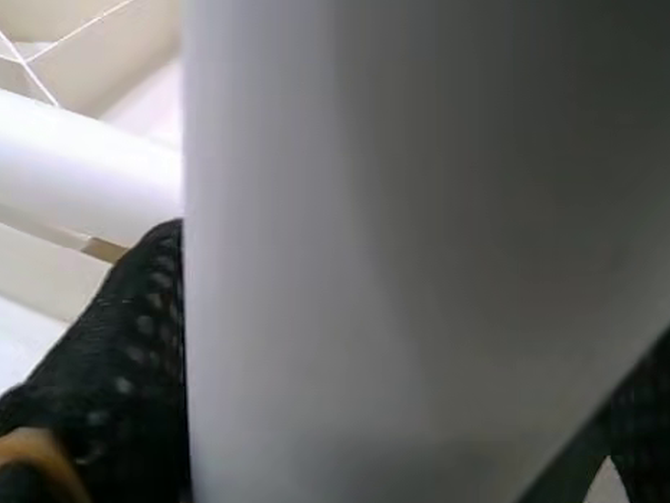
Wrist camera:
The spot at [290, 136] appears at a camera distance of 0.041 meters.
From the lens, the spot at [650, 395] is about 0.068 meters away.
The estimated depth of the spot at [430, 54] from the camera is 0.039 meters.
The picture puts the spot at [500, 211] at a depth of 0.041 meters.
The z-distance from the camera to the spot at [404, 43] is 0.039 meters.
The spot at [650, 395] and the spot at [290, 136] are 0.054 meters apart.
